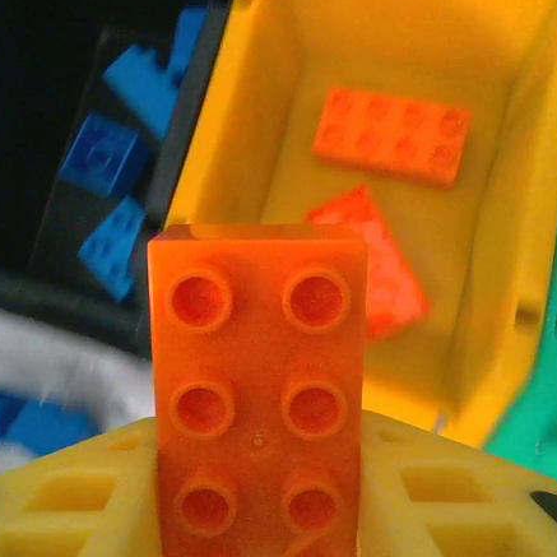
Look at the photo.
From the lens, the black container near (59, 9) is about 25.1 cm away.
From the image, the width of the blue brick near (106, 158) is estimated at 3.6 cm.
